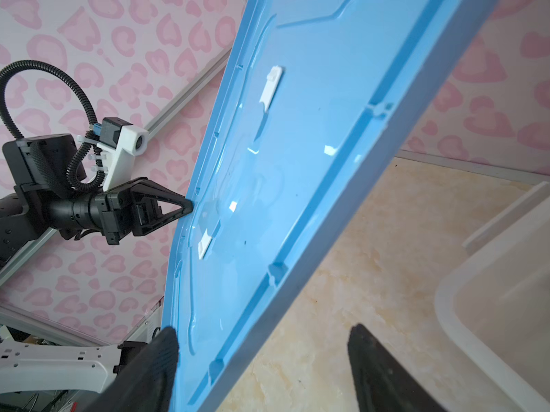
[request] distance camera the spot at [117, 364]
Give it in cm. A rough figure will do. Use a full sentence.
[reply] The spot at [117, 364] lies at roughly 43 centimetres from the camera.
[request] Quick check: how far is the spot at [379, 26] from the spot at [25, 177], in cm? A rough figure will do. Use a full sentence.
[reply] The vector from the spot at [379, 26] to the spot at [25, 177] has a length of 41 centimetres.
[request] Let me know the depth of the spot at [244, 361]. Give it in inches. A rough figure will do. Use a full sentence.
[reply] Measured from the camera, the spot at [244, 361] is 4 inches away.
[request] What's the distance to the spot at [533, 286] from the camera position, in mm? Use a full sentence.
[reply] In camera coordinates, the spot at [533, 286] has a depth of 232 millimetres.
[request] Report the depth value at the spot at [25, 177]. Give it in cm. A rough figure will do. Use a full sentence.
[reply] The spot at [25, 177] has a depth from the camera of 28 centimetres.
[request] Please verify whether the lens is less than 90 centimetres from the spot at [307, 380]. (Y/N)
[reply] Y
